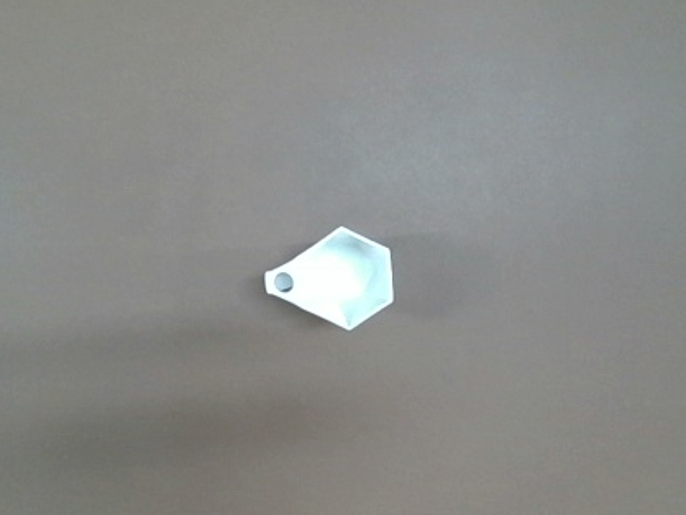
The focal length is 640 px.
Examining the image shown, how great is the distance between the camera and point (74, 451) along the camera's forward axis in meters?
0.638

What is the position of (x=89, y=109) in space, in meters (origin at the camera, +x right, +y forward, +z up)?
(-0.243, 0.620, 0.142)

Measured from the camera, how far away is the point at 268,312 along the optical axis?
62.8cm

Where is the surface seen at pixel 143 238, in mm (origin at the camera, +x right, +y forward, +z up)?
(-195, 626, 18)

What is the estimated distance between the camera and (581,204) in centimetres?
61.5

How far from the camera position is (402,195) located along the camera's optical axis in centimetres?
61.9

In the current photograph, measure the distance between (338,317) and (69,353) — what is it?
276 millimetres

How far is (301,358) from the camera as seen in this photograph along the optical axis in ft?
2.066

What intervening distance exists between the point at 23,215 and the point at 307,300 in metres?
0.292

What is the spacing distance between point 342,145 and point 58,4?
29.7cm

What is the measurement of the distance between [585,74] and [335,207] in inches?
10.51

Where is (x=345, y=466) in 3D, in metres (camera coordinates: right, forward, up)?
(0.002, 0.635, -0.214)

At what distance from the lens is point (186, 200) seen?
0.623 meters

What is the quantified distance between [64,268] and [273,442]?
27.0 centimetres

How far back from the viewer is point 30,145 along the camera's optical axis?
2.042 feet

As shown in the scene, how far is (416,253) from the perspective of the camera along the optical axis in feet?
2.040

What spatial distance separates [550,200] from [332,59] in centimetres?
24.8

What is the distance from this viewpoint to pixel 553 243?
61.8cm
